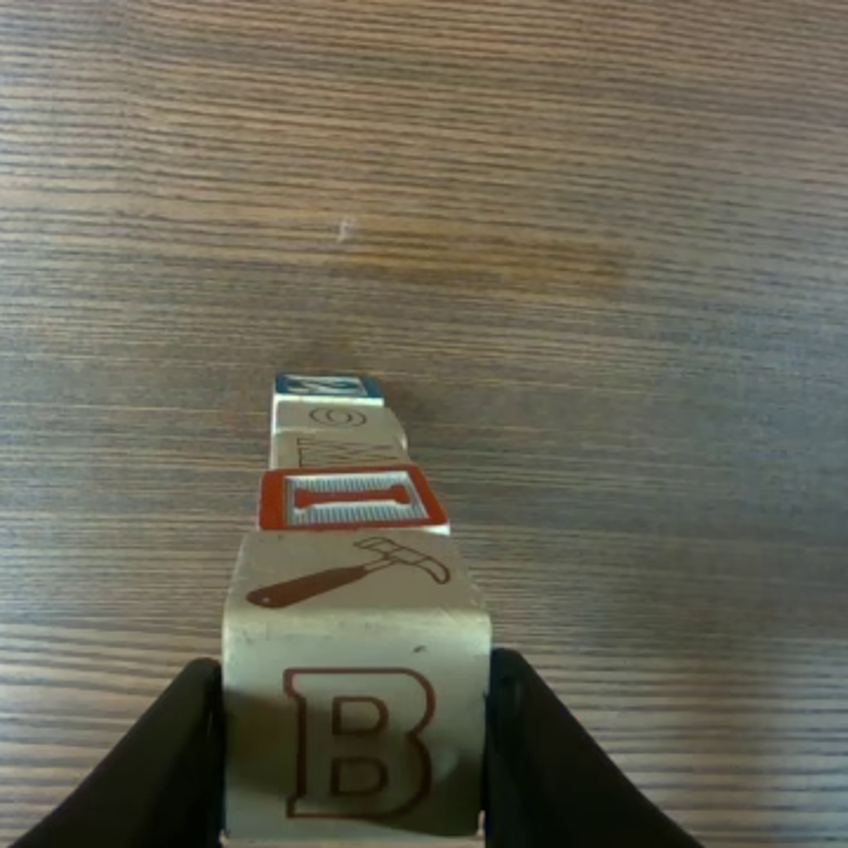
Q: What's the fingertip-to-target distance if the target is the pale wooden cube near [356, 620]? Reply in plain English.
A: Straight-line range from the fingertips to the pale wooden cube near [356, 620]: 1.5 centimetres.
